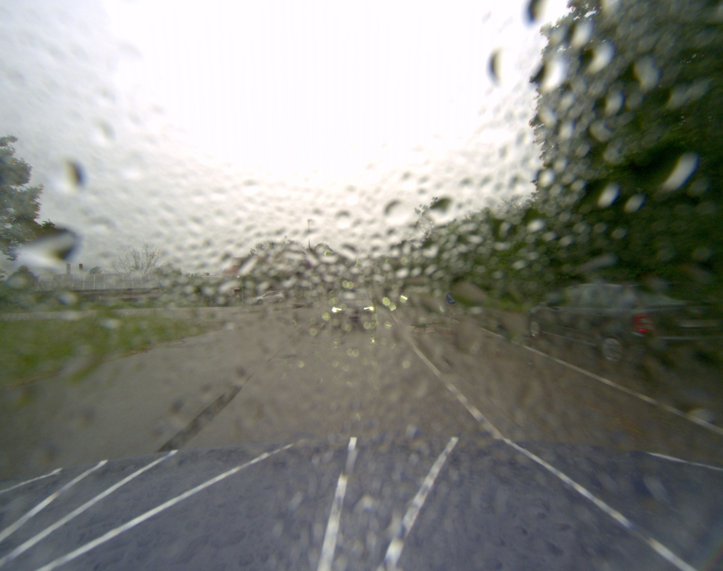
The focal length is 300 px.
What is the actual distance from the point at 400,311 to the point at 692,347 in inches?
518

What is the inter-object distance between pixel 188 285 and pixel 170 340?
28713 millimetres

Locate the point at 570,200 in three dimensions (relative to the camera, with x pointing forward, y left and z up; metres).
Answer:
(10.96, -7.51, 3.06)

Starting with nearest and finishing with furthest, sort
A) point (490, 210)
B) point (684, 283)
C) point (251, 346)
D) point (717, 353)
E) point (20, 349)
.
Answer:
1. point (717, 353)
2. point (20, 349)
3. point (251, 346)
4. point (684, 283)
5. point (490, 210)

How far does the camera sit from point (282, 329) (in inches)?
465

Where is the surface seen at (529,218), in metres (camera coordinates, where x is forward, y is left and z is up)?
(16.68, -9.20, 3.65)

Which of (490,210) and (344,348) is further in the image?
(490,210)

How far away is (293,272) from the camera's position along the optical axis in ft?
135

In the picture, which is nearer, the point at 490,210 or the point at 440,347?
the point at 440,347

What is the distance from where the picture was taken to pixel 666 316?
168 inches

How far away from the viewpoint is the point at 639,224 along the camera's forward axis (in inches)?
435

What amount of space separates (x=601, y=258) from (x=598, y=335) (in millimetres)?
9871

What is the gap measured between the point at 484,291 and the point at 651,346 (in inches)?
704

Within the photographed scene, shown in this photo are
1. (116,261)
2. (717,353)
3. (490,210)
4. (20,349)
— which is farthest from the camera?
(116,261)

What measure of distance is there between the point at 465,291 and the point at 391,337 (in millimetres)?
17754

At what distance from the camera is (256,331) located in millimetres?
11439

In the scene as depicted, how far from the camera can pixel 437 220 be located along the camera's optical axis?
144 feet

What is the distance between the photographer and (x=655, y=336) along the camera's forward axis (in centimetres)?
427

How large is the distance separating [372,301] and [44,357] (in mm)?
10462

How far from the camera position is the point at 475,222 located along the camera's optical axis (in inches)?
1084

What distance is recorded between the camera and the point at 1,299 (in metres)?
21.0

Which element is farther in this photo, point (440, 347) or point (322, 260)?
point (322, 260)

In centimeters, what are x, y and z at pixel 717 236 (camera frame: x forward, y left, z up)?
(918, -1059, 143)
